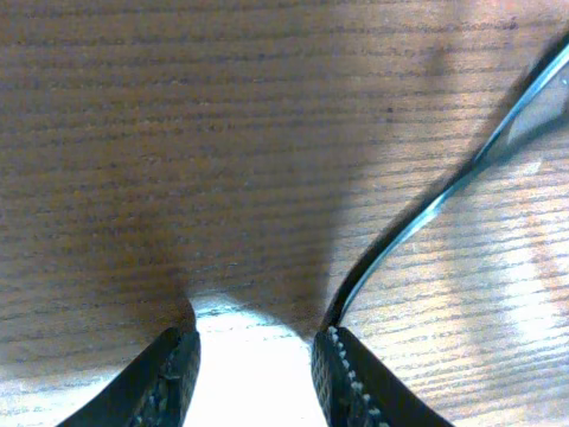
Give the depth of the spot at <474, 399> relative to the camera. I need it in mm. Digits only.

130

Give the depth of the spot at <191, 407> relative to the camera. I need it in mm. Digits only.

100

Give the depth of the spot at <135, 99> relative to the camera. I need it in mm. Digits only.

78

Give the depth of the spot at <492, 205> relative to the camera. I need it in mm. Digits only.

112

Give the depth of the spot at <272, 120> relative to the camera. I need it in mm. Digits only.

88

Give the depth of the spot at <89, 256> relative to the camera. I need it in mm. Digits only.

83

